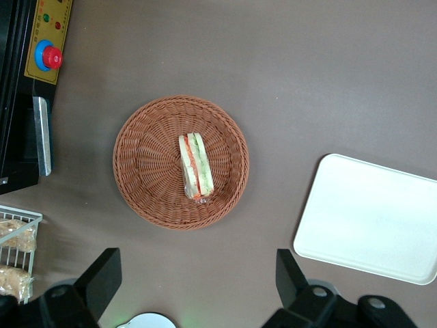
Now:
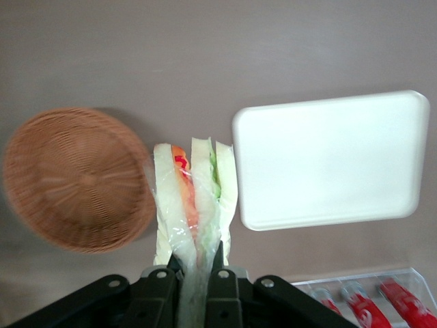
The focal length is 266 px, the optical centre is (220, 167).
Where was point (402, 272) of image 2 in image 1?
out of view
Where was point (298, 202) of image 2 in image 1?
[342, 243]
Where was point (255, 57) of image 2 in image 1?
[354, 117]
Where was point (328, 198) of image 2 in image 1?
[366, 248]
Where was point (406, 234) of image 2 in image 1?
[417, 301]
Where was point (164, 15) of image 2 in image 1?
[300, 59]
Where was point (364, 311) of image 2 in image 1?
out of view
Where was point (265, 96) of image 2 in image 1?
[350, 149]
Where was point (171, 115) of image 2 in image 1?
[272, 136]
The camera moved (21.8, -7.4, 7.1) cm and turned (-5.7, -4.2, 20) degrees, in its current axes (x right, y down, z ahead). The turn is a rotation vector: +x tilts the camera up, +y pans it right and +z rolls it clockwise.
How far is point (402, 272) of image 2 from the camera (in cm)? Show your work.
Same point in image 1: out of view, so can't triangulate
Depth ≈ 63.0 cm
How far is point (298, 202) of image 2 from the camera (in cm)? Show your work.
Same point in image 1: (342, 243)
Lens distortion: small
With the camera's turn undone = (342, 243) rotated by (5.7, 4.2, -20) degrees = (379, 168)
Shift in x = 379 - 298 = 81 px
Pixels from centre = 379 - 220 = 159 px
Depth = (focal length * move right - pixels from centre * move ahead) / shift = (266 * 21.8 - 159 * 7.1) / 81 = (5798.8 - 1128.9) / 81 = 4669.9 / 81 = 57.7 cm
